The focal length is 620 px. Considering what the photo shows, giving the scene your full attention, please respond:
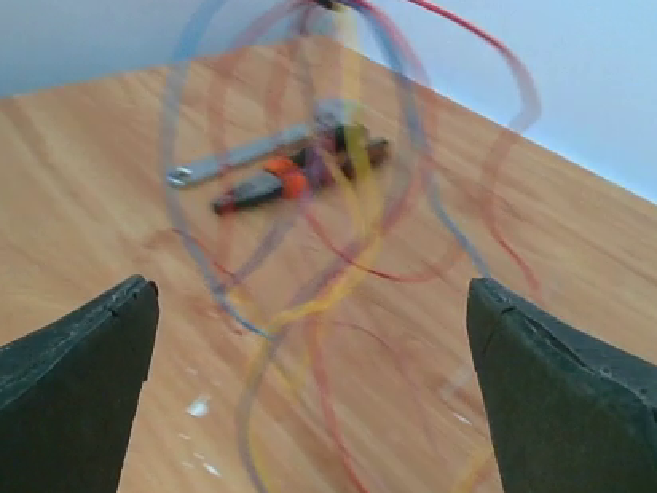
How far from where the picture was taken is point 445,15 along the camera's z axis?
0.752 m

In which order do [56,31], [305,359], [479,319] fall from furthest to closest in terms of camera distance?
1. [56,31]
2. [305,359]
3. [479,319]

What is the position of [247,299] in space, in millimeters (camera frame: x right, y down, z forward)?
(-58, 38, 452)

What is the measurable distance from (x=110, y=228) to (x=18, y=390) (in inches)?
17.34

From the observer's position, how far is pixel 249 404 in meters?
0.380

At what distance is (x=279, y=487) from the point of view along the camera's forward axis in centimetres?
34.0

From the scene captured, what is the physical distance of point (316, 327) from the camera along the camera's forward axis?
435 millimetres

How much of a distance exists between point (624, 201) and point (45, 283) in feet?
1.716

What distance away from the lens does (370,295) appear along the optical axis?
1.528ft

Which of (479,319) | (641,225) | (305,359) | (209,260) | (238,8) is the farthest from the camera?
(238,8)

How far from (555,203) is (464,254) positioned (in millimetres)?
136

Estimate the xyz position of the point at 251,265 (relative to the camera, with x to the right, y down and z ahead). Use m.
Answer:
(-0.060, 0.014, 0.481)

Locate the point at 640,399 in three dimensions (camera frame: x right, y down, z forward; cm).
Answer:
(3.9, 1.9, 7.8)

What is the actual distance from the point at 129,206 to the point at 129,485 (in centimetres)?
26.1

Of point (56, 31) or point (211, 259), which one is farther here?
point (56, 31)

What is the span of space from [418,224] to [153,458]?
299 millimetres

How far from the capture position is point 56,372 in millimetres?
93

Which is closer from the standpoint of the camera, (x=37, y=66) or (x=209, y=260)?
(x=209, y=260)

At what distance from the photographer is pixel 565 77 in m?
0.661

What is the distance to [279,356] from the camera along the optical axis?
0.412 m

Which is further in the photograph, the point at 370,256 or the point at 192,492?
the point at 370,256

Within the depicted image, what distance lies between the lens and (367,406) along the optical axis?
0.387 metres

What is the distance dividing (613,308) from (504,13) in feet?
1.234
